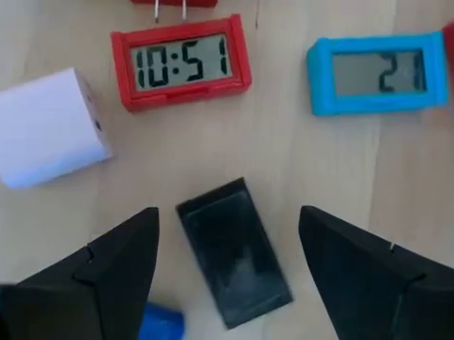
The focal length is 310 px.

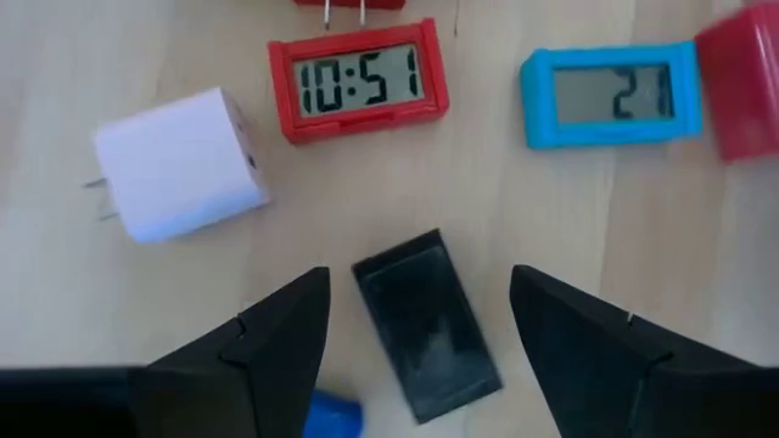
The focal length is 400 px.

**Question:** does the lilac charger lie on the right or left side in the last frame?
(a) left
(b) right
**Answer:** a

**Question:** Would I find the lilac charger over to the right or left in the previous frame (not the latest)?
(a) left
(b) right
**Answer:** a

